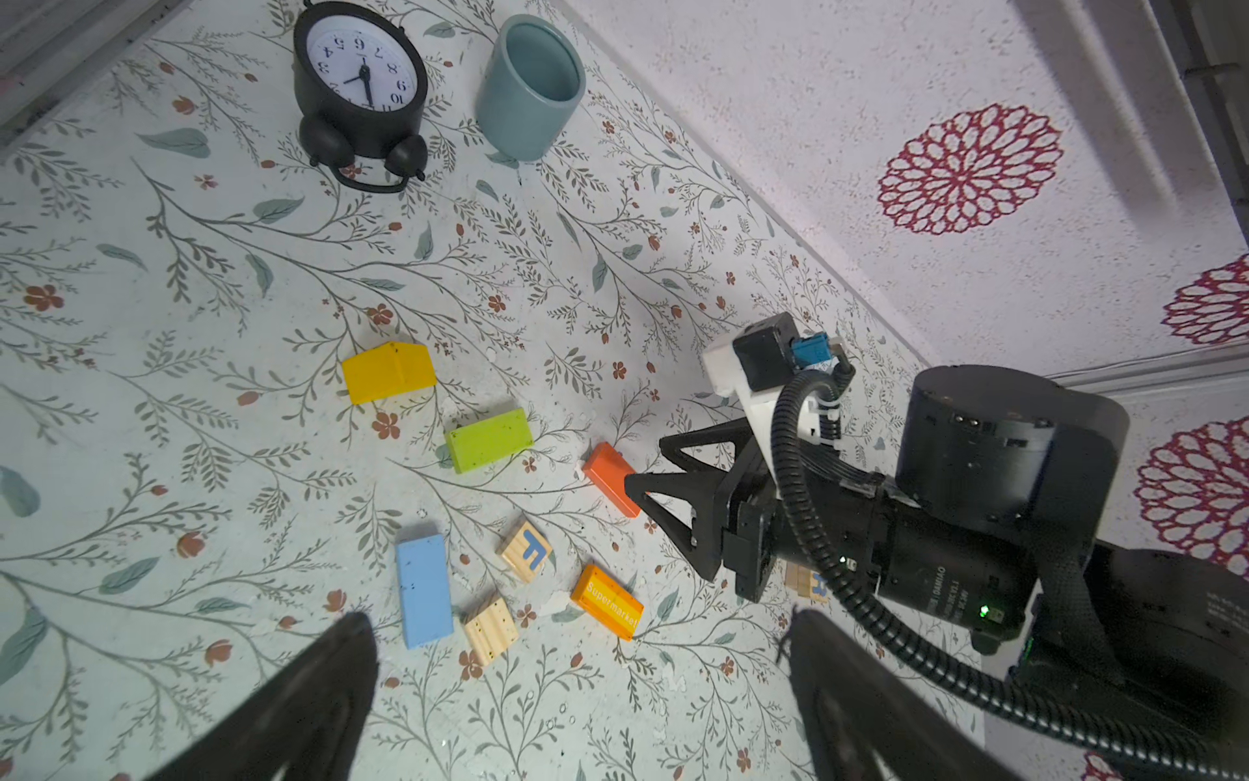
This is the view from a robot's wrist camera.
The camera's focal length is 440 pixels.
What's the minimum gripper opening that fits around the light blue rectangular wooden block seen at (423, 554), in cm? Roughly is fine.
3 cm
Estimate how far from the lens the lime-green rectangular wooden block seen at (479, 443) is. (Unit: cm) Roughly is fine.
32 cm
